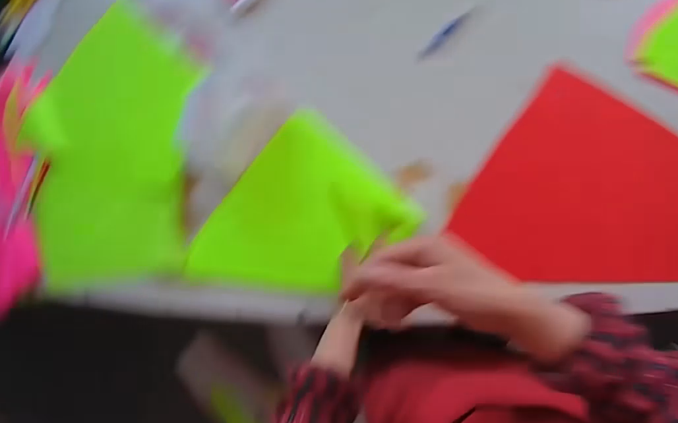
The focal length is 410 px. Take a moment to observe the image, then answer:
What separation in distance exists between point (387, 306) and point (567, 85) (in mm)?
457

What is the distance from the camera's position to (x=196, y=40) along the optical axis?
65.6 cm

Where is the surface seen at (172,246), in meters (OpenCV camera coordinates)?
(-0.285, 0.054, 0.649)

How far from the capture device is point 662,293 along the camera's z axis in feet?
1.56

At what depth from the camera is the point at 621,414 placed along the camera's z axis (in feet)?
0.81

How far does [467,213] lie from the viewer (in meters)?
0.57

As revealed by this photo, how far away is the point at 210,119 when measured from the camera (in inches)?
24.82

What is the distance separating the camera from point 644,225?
1.615 feet

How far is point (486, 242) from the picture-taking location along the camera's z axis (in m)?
0.56

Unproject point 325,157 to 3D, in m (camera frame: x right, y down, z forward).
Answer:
(-0.019, -0.071, 0.538)

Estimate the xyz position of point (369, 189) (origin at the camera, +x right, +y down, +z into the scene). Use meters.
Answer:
(0.040, -0.029, 0.538)

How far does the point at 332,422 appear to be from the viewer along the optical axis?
1.288 feet

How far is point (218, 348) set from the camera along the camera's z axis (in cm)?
146.6
